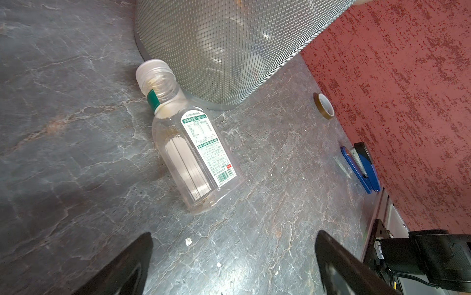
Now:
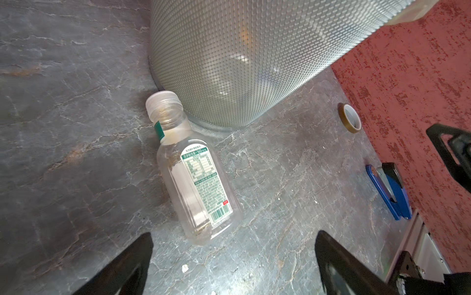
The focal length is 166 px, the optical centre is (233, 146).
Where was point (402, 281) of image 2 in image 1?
[379, 243]
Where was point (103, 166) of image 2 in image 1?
[91, 138]
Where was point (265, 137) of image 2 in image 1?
[254, 118]
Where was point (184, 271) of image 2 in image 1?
[188, 244]
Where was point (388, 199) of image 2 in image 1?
[361, 175]
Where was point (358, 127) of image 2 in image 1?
[331, 114]
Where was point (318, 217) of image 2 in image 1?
[306, 191]
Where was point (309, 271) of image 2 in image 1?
[303, 240]
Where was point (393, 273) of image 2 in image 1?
[370, 238]
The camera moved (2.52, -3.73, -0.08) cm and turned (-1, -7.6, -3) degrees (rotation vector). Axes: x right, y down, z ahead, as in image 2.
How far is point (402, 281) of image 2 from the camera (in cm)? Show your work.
Match in image 1: (379, 243)
Lens distortion: small, but non-square pixels can throw off triangulation
Depth ≈ 33.1 cm
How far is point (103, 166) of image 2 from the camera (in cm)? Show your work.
Match in image 1: (91, 138)
Lens distortion: small
Without the rotation = (91, 138) rotated by (1, 7.6, 3) degrees = (126, 130)
Shift in y = 130 − 166 = -36 px
Pixels from centre = 130 − 146 = -16 px
Depth = (focal length × move down − pixels from centre × move ahead) ÷ shift = (166 × (-3.73) − (-16) × (-0.08)) ÷ (-36) = (-619.18 − 1.28) ÷ (-36) = -620.46 ÷ (-36) = 17.2 cm
